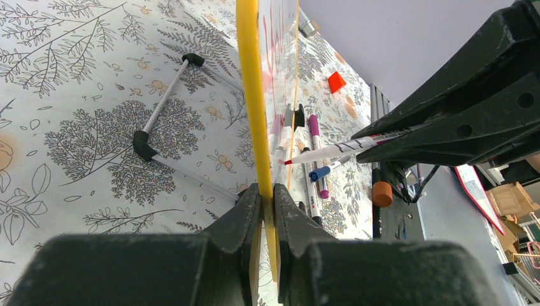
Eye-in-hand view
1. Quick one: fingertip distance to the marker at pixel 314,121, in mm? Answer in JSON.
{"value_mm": 284}
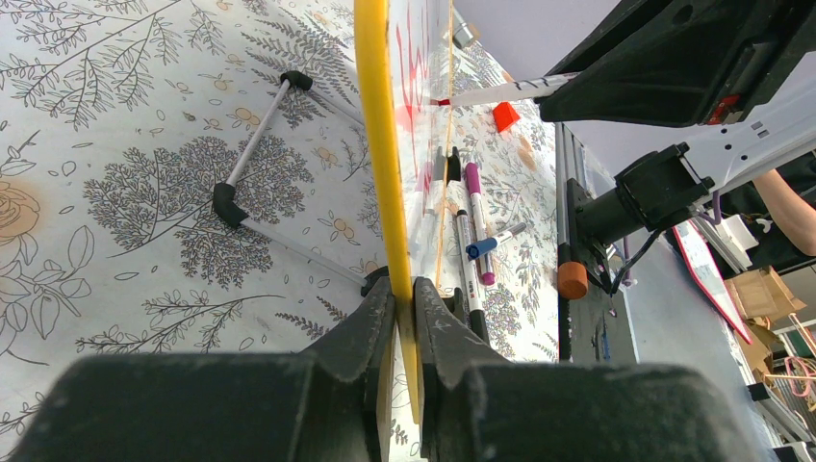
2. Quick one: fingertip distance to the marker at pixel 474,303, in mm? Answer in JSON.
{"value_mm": 180}
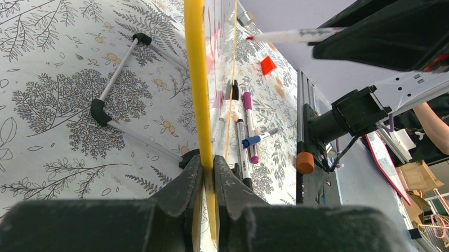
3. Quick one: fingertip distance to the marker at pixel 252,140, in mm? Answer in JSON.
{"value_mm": 197}
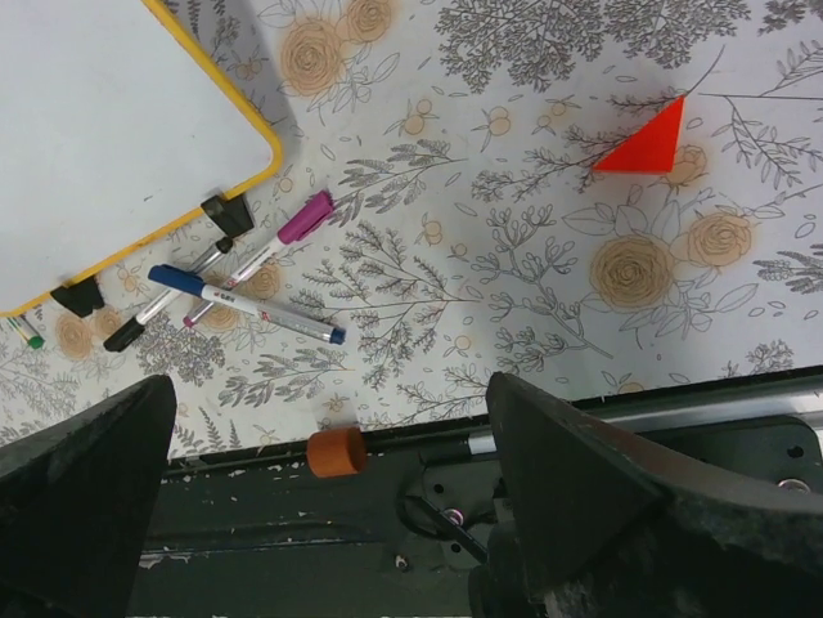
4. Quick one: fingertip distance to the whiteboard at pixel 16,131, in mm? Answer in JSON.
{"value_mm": 266}
